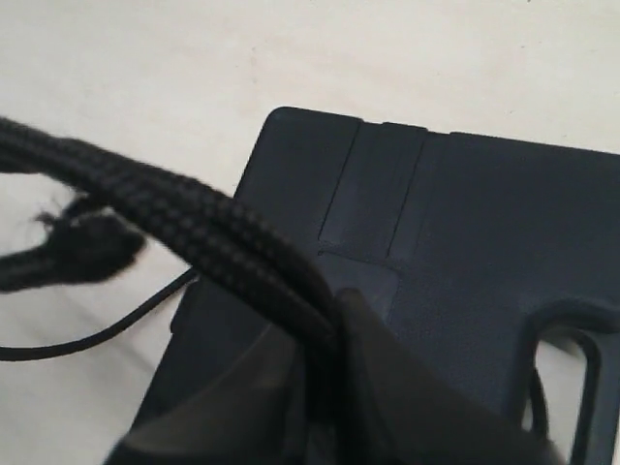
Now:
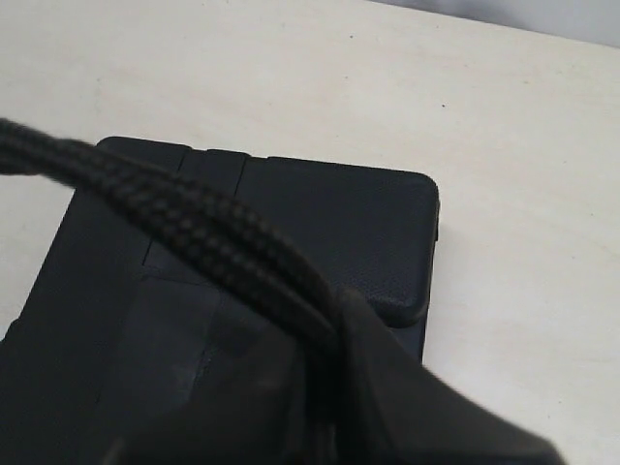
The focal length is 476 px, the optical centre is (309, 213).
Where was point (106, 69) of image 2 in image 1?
[260, 38]
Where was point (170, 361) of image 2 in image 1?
hidden
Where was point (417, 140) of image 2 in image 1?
[608, 120]
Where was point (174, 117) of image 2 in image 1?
[329, 88]
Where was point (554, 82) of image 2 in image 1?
out of view
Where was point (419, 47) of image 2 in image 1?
[611, 13]
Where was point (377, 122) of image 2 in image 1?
[559, 97]
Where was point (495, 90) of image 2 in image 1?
out of view
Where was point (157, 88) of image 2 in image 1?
[311, 58]
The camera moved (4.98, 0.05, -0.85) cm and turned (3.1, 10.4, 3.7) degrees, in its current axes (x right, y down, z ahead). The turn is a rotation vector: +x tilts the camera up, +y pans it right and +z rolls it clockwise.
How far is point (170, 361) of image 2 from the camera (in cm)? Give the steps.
In image 1: hidden, so can't triangulate
Depth by eye: about 23.3 cm
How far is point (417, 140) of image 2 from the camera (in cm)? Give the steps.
In image 1: (608, 120)
Lens distortion: small
Without the rotation = (608, 120) rotated by (-3.1, -10.4, -3.7) degrees = (492, 139)
Disparity in x = 492 - 417 = 75 px
Pixels from centre = 492 - 309 = 183 px
Depth = (focal length * move right - pixels from centre * move ahead) / disparity = (476 * 4.98 - 183 * (-0.85)) / 75 = (2370.48 - (-155.55)) / 75 = 2526.03 / 75 = 33.7 cm
